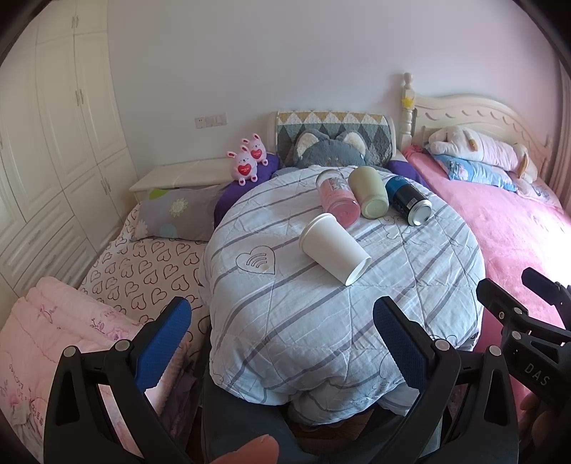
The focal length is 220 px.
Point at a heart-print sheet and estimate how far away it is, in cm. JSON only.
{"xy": [143, 271], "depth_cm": 94.9}
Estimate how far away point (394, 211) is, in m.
0.43
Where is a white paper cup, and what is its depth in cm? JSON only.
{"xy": [334, 248], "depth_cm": 29.4}
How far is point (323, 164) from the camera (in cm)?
104.4
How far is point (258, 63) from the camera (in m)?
1.07
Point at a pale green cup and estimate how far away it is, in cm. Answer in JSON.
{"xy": [369, 193], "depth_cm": 39.7}
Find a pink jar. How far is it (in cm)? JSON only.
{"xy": [337, 200], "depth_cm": 37.5}
